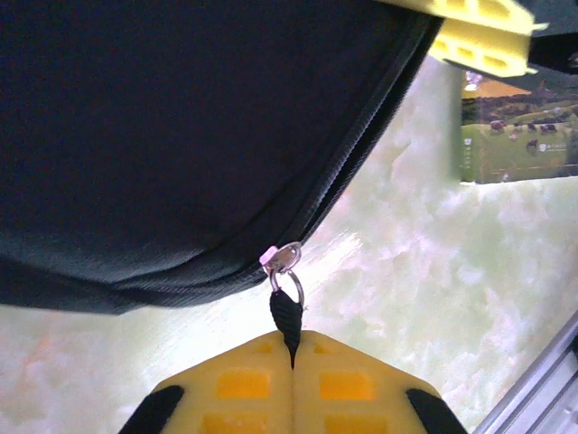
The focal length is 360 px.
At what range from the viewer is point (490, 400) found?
10.83 inches

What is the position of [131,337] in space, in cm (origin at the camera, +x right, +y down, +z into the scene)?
(-7.7, 5.9, 17.3)

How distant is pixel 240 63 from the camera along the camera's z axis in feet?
0.492

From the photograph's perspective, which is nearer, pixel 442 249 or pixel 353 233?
pixel 353 233

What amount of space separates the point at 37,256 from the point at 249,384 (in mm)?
115

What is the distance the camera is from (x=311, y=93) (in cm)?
15.6

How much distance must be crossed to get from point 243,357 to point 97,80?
0.403 ft

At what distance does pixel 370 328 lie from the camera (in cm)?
22.4

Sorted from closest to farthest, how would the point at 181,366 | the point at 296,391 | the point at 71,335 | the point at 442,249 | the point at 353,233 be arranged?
1. the point at 296,391
2. the point at 71,335
3. the point at 181,366
4. the point at 353,233
5. the point at 442,249

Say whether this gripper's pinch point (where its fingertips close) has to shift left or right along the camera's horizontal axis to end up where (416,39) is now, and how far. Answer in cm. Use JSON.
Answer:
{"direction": "right", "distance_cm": 4.8}

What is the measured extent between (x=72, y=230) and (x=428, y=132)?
0.201 meters

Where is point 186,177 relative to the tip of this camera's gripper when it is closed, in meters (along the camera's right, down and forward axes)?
(-0.045, -0.046, 0.056)

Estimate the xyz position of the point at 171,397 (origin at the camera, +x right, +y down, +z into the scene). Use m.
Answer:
(-0.020, 0.031, 0.060)

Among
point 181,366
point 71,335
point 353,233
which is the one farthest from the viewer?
point 353,233

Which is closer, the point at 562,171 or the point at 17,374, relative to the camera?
the point at 17,374

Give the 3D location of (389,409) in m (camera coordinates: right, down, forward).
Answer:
(0.017, 0.032, 0.058)

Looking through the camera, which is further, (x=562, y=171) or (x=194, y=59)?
(x=562, y=171)

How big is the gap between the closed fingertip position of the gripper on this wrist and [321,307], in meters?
0.118

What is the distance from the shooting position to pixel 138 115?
0.469 ft

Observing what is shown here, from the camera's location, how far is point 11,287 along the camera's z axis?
0.465 ft

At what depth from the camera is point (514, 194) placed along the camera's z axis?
25.7cm

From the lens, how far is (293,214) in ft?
0.515

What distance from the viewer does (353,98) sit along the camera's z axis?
0.153m

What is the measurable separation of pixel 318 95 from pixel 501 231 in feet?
0.609

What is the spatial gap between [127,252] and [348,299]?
12.9 cm

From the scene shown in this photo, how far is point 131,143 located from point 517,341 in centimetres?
30.7

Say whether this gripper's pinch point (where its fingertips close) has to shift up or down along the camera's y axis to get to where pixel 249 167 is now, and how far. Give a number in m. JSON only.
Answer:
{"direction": "up", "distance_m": 0.051}
